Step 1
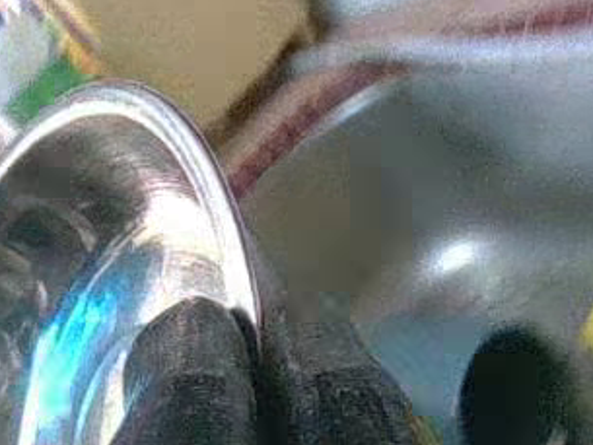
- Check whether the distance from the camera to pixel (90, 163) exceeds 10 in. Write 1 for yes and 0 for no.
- 0
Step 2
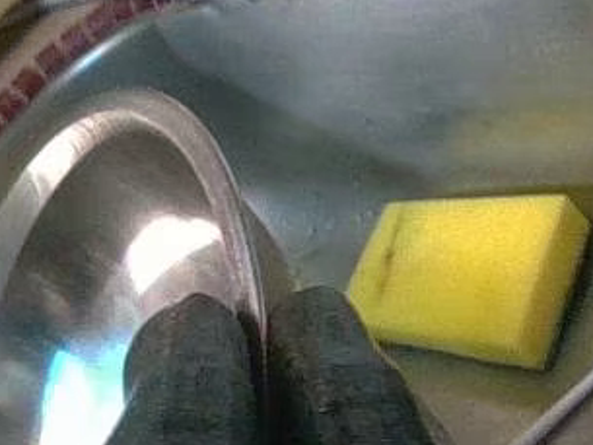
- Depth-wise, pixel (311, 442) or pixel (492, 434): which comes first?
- Pixel (311, 442) is nearer the lens.
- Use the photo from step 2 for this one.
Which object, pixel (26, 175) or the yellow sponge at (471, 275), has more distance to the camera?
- The yellow sponge at (471, 275) is further.
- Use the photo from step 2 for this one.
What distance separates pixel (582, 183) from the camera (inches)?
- Approximately 11.4 in.
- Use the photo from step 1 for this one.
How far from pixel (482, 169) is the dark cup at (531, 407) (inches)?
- Estimated: 5.8 in.
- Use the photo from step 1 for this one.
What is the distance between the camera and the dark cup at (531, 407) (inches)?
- Approximately 16.5 in.
